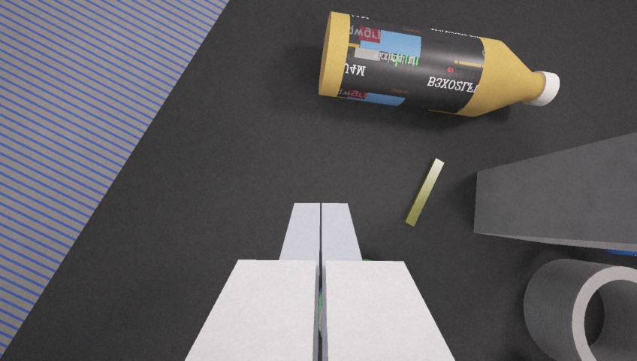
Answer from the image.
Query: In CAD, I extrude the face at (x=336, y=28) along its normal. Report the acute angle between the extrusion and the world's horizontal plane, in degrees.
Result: 84
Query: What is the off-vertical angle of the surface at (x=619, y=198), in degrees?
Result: 0
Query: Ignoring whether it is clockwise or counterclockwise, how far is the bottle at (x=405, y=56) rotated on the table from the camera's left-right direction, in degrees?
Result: 6
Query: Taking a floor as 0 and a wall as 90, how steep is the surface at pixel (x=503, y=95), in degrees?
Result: 55
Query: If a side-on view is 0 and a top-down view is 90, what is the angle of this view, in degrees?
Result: 80
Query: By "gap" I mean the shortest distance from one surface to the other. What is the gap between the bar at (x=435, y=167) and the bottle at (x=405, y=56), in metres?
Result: 0.043
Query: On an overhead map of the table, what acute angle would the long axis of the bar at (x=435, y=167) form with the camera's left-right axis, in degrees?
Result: 61
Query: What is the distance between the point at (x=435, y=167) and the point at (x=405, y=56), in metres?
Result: 0.110
